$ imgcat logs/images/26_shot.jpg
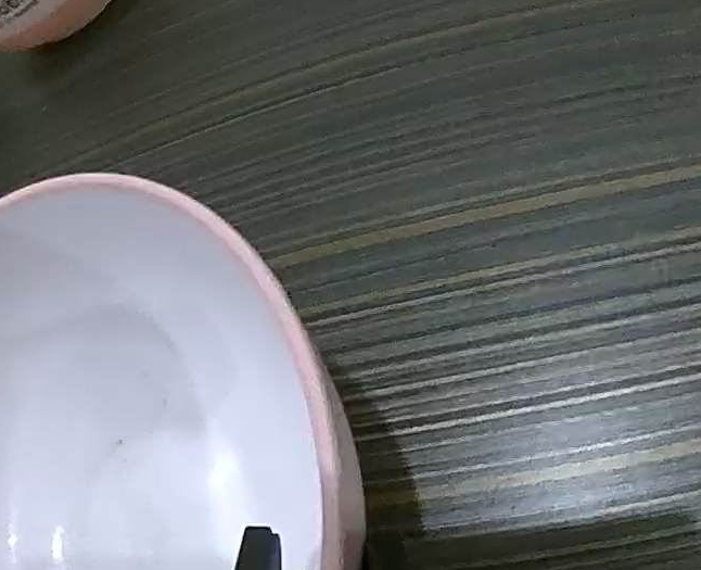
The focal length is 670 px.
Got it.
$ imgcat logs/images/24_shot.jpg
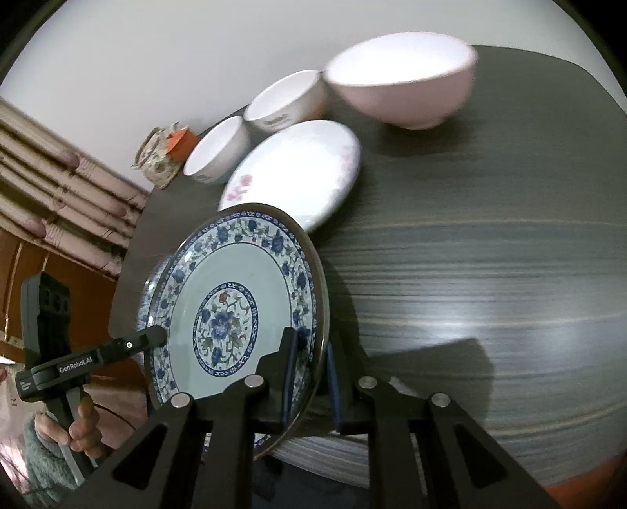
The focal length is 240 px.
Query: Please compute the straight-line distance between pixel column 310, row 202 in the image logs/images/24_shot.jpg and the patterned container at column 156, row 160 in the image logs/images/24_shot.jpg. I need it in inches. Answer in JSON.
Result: {"result_in": 19}
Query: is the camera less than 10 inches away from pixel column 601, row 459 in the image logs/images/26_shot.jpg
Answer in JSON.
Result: {"result": true}
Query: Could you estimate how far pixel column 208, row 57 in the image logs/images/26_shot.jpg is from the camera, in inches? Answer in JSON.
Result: {"result_in": 10}
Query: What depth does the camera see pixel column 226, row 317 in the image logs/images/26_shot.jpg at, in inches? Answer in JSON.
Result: {"result_in": 6}
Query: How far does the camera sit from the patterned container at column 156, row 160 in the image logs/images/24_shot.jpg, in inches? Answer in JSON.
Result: {"result_in": 18}
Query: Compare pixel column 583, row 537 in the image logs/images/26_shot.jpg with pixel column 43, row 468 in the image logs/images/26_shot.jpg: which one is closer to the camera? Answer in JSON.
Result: {"result": "pixel column 583, row 537 in the image logs/images/26_shot.jpg"}
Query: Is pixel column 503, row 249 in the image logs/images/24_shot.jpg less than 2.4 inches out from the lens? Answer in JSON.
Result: {"result": false}
